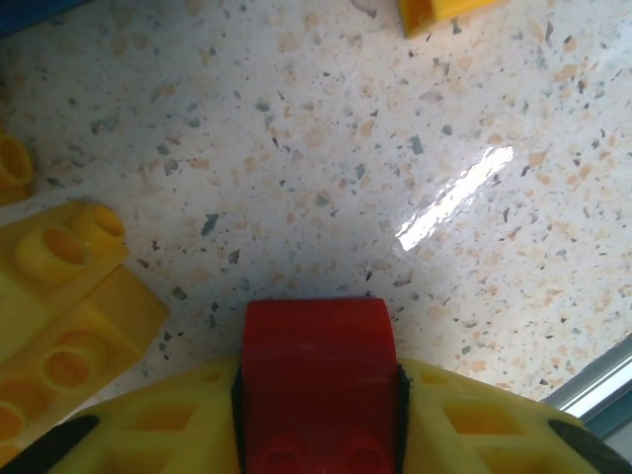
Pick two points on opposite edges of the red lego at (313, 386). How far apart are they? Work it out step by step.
True size ≈ 3.1 cm
Edge pixels: (243, 386), (396, 386)
Size in pixels = 396 − 243 = 153 px
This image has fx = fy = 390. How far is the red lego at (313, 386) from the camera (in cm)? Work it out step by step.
Depth = focal length × true size / size in pixels = 390 × 3.1 / 153 = 7.9 cm
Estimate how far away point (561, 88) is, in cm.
8.4
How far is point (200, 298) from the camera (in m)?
0.089
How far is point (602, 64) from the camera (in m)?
0.083
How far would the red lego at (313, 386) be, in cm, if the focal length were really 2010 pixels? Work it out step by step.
Depth = focal length × true size / size in pixels = 2010 × 3.1 / 153 = 40.7 cm
